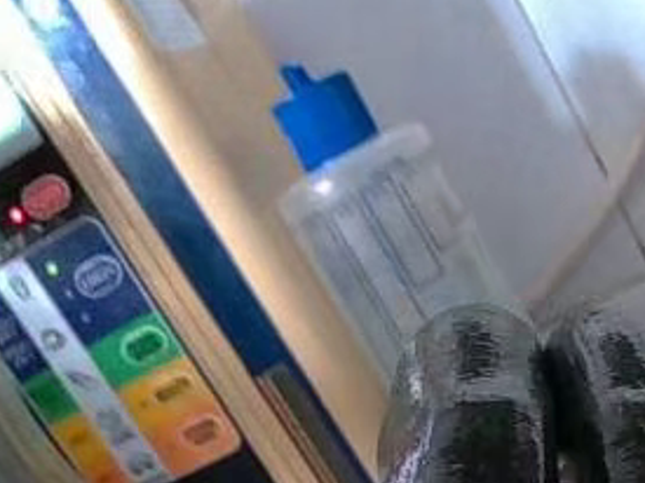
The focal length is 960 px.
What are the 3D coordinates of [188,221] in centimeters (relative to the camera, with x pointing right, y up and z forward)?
(-4.5, 0.6, 33.7)

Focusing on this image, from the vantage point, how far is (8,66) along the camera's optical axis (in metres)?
0.342

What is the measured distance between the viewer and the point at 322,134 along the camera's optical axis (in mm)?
331

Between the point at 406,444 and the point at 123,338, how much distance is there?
293mm

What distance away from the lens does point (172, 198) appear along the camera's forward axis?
1.105ft

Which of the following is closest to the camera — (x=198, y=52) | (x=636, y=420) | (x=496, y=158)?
(x=636, y=420)

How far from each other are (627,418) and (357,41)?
17.52 inches

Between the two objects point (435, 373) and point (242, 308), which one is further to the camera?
point (242, 308)

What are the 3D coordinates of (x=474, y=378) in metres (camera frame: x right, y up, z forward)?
(0.013, -0.011, 0.076)

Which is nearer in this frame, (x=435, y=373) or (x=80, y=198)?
(x=435, y=373)

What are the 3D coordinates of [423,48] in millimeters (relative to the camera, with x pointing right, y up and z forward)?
(53, 100, 492)

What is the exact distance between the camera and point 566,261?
0.489m

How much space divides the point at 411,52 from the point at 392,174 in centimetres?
19.4

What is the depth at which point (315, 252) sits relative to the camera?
329 mm

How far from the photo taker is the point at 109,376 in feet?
1.176

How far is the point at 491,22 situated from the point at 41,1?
23.3cm

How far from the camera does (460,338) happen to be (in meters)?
0.087

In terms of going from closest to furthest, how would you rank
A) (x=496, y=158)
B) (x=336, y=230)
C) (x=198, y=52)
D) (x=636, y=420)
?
(x=636, y=420)
(x=336, y=230)
(x=198, y=52)
(x=496, y=158)

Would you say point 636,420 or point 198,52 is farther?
point 198,52

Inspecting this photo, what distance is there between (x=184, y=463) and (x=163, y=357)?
0.042 metres

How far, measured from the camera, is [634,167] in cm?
46.9

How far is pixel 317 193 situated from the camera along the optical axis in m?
0.323
